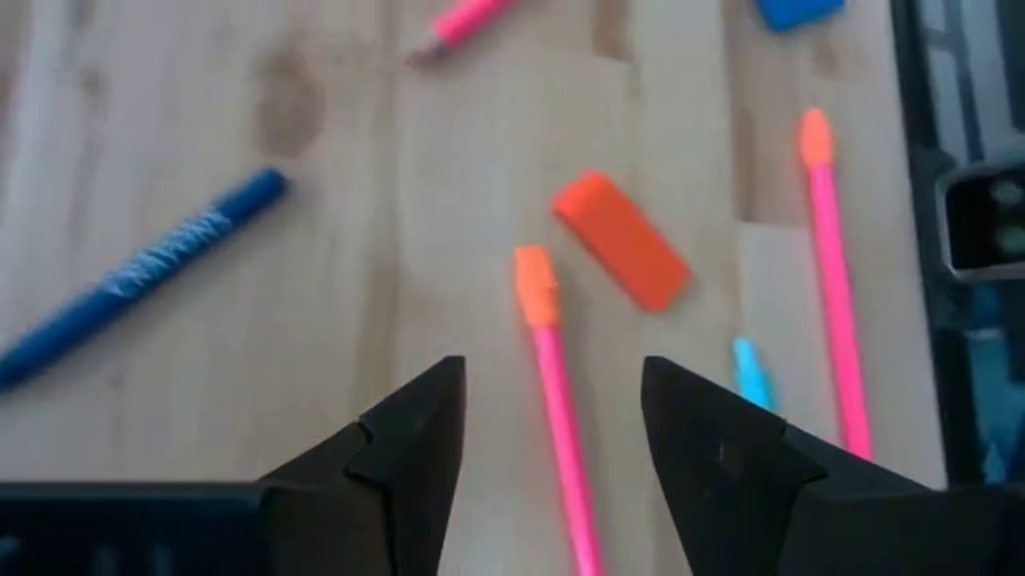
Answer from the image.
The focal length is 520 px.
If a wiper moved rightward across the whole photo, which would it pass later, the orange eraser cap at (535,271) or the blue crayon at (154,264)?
the orange eraser cap

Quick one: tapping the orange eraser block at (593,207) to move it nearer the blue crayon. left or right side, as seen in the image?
right

